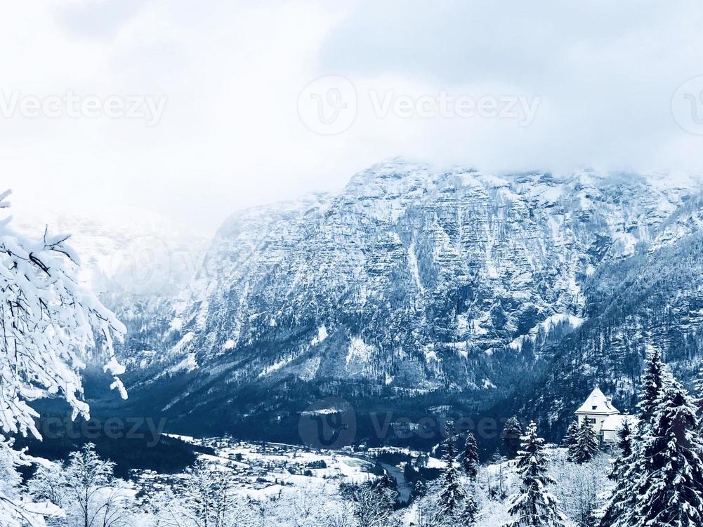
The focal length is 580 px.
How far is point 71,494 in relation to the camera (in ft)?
90.2

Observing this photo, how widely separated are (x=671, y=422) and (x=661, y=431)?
0.50 meters

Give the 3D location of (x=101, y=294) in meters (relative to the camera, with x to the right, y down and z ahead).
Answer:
(-1.38, 0.17, 3.13)

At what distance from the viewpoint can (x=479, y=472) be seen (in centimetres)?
7356

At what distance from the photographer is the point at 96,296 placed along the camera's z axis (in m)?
2.91

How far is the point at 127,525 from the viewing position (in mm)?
29534

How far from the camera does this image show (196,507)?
2376 cm

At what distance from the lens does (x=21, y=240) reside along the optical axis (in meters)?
2.78

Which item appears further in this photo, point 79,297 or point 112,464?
point 112,464

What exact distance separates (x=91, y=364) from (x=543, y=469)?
79.7ft

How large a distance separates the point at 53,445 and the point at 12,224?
269ft

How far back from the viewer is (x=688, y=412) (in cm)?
1870

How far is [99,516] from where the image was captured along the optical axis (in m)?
27.8

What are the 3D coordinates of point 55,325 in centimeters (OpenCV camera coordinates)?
(-161, 34, 306)

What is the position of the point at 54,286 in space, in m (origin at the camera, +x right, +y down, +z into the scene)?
(-1.53, 0.12, 2.91)

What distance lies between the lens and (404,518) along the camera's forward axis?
63180 mm

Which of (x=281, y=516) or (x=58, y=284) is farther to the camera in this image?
(x=281, y=516)

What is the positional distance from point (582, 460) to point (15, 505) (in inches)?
2687

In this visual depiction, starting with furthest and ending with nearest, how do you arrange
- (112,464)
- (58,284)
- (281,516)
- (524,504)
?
(281,516)
(112,464)
(524,504)
(58,284)

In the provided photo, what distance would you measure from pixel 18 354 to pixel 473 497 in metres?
59.1

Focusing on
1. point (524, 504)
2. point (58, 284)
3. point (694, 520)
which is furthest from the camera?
point (524, 504)

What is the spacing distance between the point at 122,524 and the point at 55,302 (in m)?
30.7

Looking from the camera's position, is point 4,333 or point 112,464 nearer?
point 4,333
